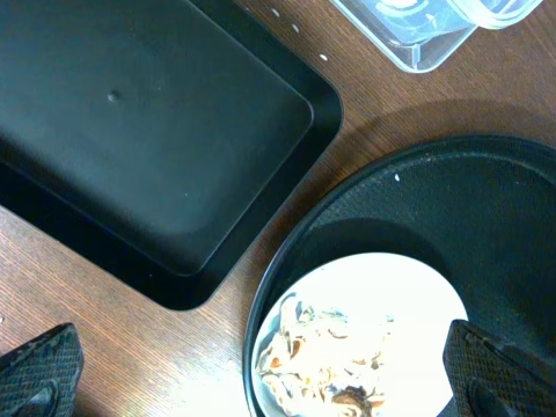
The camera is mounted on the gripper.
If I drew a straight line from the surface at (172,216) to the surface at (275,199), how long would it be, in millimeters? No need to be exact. 79
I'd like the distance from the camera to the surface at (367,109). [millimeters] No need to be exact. 293
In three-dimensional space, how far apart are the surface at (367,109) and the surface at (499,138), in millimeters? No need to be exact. 106
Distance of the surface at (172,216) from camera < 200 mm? no
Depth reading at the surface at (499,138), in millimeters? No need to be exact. 297
